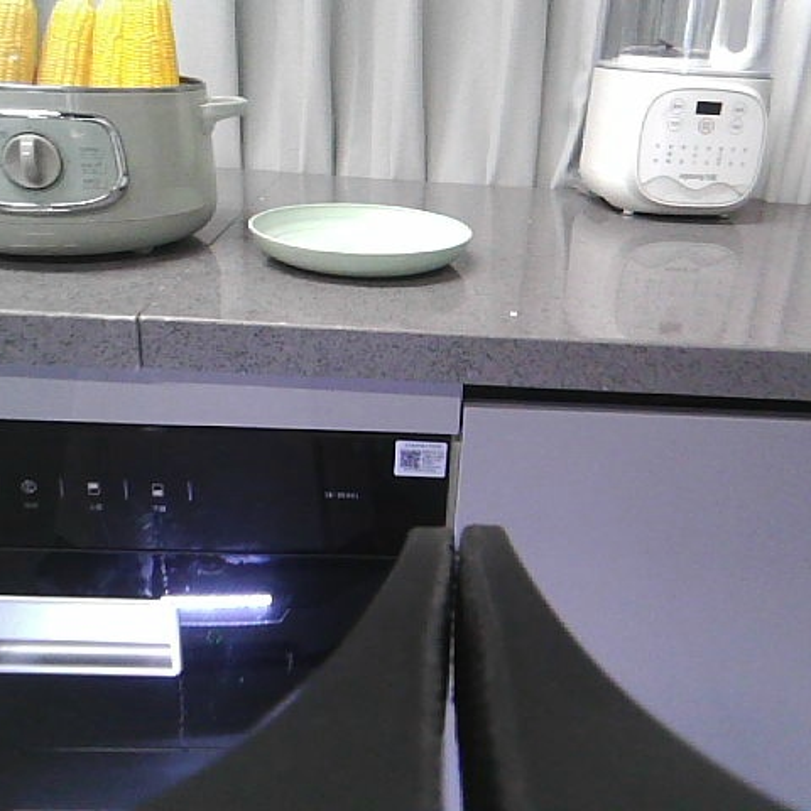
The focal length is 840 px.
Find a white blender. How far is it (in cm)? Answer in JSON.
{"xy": [674, 134], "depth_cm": 96.4}
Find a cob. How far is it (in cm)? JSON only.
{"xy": [7, 46], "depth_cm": 73.3}
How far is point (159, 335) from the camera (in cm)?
58.4
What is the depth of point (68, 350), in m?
0.583
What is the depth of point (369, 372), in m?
0.602
